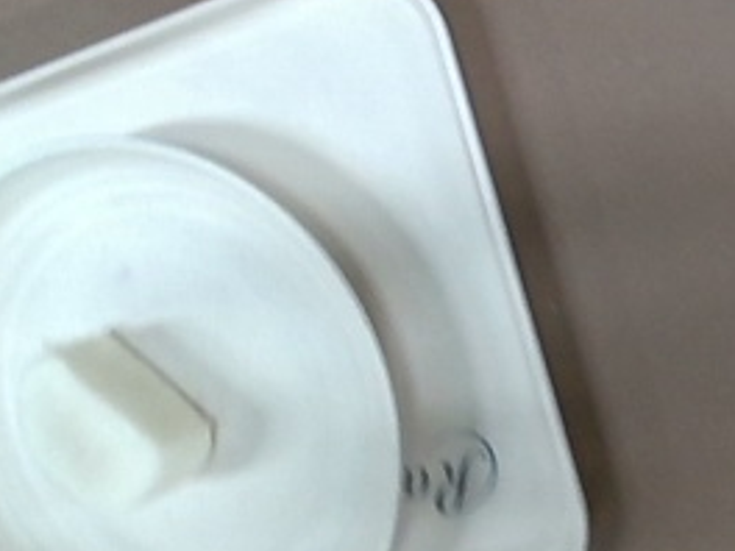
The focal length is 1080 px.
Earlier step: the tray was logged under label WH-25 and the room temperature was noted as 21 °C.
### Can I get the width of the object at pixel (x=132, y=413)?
6.0 cm

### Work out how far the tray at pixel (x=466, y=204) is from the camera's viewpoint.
34.7 cm

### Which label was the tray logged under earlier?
WH-25

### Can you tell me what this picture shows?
A small pale block sits on a round white plate, which rests on a white tray with rounded corners.

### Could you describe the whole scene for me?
A white tray with rounded corners lies at an angle on a plain brownish-grey surface, partly out of frame. On it is a round white plate holding a pale, off-white block-like piece. Some dark cursive lettering shows on the tray near the plate's edge, and the image is slightly blurry.

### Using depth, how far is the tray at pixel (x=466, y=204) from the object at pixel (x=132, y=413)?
13.1 cm

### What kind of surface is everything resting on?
A plain brownish-grey surface

